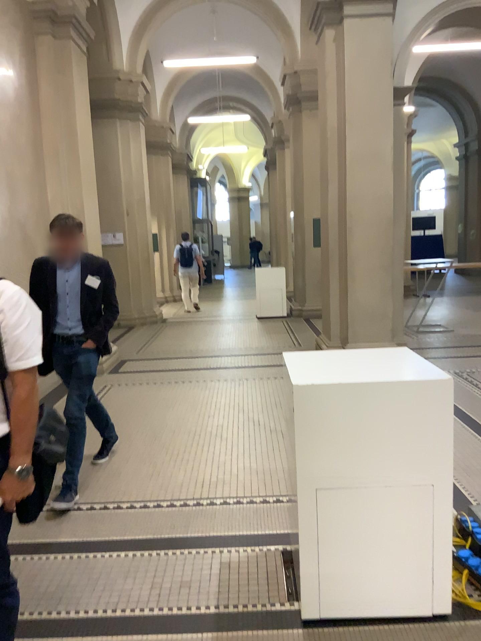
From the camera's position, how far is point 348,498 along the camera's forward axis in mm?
2088

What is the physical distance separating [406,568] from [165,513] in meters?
1.44

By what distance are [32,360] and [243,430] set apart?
2757mm

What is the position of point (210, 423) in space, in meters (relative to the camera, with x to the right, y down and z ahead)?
(-0.24, 0.92, 4.48)

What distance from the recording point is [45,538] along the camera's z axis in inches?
111

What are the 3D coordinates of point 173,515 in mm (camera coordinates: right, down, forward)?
(-377, 1147, 3031)

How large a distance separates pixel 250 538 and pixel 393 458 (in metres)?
1.09

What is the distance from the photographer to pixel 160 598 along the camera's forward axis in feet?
7.64

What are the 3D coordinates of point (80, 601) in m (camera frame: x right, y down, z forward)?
(-0.69, 1.25, 2.33)

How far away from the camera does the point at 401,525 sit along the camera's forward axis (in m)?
2.10

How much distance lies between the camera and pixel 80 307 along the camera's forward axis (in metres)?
3.45

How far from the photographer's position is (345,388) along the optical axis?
2.02 metres

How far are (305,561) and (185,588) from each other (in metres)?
0.61

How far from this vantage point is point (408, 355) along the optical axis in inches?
91.7

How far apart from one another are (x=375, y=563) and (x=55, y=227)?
2506 millimetres

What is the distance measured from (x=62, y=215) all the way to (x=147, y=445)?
182 centimetres

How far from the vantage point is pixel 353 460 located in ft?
6.77

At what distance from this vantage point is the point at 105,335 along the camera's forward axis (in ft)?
11.6
